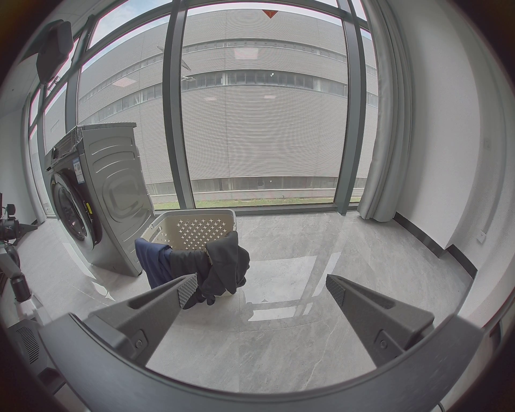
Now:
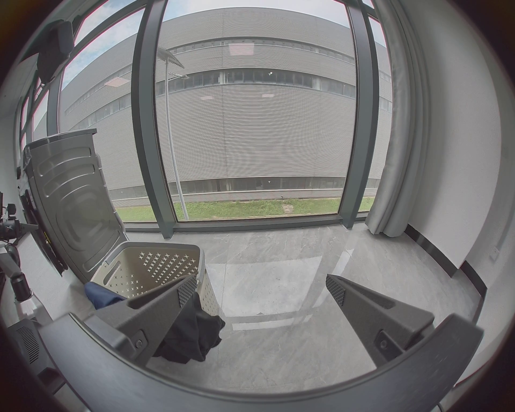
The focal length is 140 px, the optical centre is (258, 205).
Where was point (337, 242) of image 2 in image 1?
[332, 224]
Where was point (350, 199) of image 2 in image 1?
[342, 189]
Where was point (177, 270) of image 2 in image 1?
[208, 234]
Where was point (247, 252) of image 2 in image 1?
[257, 230]
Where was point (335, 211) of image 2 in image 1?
[331, 200]
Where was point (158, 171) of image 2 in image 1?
[183, 163]
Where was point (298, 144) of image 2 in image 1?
[298, 143]
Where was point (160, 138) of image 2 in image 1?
[185, 136]
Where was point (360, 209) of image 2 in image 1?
[352, 200]
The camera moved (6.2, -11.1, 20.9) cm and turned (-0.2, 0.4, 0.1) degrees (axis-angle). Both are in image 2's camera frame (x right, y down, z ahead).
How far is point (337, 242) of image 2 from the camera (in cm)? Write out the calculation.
In image 1: (332, 224)
Lens distortion: too large to triangulate
Depth ≈ 92.0 cm
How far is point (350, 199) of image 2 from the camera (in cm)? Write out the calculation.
In image 1: (342, 189)
Lens distortion: too large to triangulate
Depth ≈ 100.3 cm
